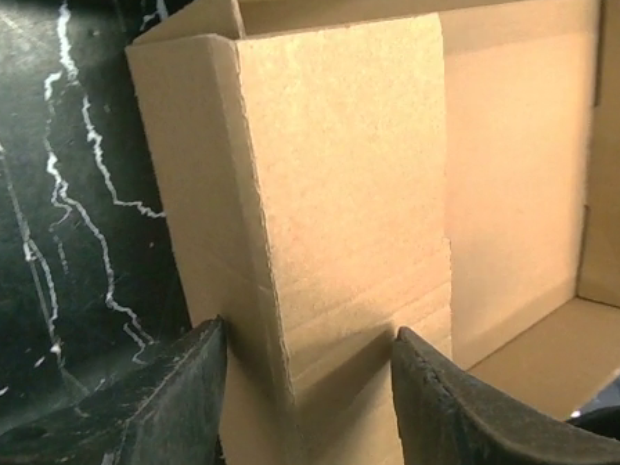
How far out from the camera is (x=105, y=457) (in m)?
0.062

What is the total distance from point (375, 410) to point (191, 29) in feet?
0.346

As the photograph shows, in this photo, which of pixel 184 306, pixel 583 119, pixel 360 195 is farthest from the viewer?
pixel 583 119

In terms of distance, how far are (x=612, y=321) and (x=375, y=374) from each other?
0.802ft

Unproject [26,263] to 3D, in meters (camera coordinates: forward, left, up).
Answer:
(0.145, 0.076, -0.008)

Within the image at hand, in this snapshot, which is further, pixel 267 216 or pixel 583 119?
pixel 583 119

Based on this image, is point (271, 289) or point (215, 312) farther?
point (215, 312)

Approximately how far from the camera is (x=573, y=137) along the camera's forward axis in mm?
305

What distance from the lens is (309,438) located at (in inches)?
5.23

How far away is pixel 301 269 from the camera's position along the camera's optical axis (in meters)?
0.120

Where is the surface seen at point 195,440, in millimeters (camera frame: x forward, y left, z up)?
(108, 23, -42)

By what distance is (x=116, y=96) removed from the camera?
0.151 meters

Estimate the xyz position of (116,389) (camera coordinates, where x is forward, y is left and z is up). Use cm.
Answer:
(9.4, 3.4, -2.8)

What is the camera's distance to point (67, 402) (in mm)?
159

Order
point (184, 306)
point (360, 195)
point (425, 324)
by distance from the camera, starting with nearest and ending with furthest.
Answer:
point (360, 195) < point (425, 324) < point (184, 306)

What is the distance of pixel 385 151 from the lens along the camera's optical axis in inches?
5.09

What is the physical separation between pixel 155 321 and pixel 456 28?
0.164 meters

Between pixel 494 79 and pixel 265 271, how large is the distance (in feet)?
0.583

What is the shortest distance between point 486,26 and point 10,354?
219mm

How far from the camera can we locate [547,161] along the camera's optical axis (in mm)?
292

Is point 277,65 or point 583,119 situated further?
point 583,119

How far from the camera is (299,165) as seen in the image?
11.5cm

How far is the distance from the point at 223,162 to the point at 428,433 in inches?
2.68
